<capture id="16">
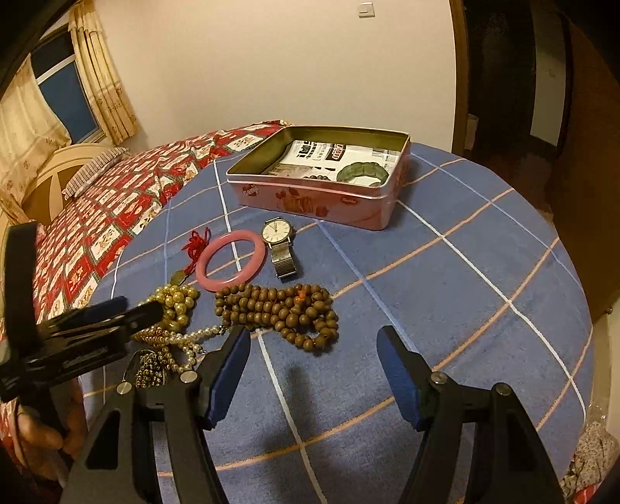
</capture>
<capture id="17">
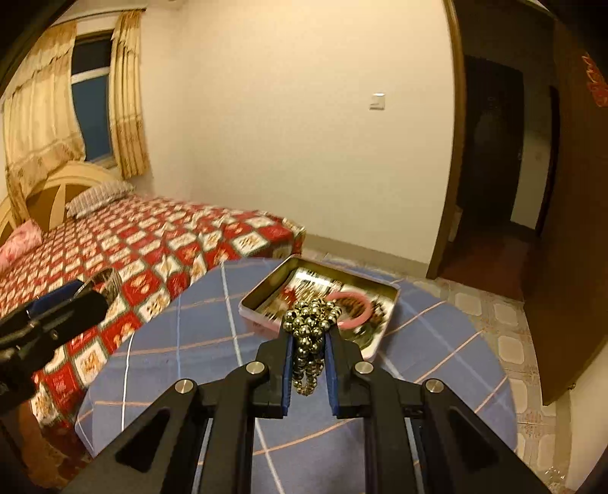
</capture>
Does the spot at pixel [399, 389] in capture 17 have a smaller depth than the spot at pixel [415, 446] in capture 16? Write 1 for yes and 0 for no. 1
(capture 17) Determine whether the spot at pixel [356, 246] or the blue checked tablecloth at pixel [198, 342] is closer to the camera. the blue checked tablecloth at pixel [198, 342]
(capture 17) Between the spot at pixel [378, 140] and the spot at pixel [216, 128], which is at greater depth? the spot at pixel [216, 128]
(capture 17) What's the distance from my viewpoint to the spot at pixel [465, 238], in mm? about 1885 mm
